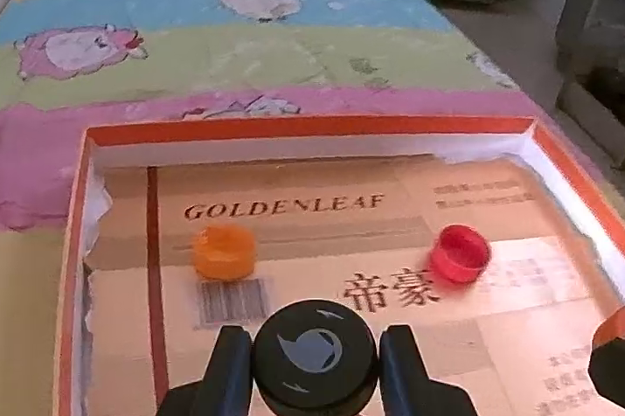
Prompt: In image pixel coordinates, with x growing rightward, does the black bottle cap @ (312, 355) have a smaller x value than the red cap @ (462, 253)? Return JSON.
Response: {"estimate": "yes"}

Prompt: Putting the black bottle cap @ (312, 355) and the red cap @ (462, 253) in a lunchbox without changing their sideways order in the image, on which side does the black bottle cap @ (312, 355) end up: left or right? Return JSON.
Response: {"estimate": "left"}

